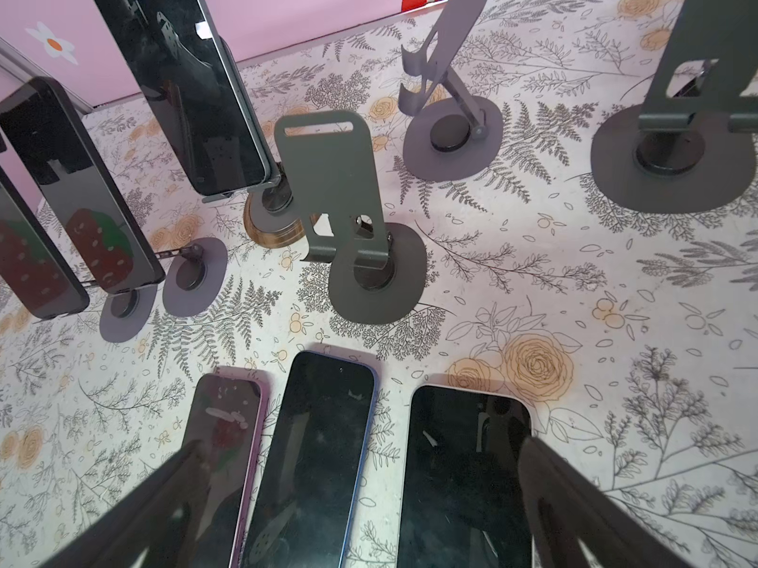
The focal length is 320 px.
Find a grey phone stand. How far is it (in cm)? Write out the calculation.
Location: (374, 251)
Opposite edges: (298, 115), (397, 320)
Size in the image = sqrt((397 - 298)^2 + (320 - 115)^2) = 228 px
Real size ≈ 14.4 cm
Distance from the camera = focal length * real size / size in the image = 320 * 14.4 / 228 = 20.2 cm
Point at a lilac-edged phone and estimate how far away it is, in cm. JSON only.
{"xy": [225, 419], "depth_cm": 25.1}
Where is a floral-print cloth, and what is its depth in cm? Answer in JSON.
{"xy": [645, 324], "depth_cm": 18.4}
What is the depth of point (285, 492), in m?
0.22
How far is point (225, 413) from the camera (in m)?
0.25
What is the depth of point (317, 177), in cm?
18.1
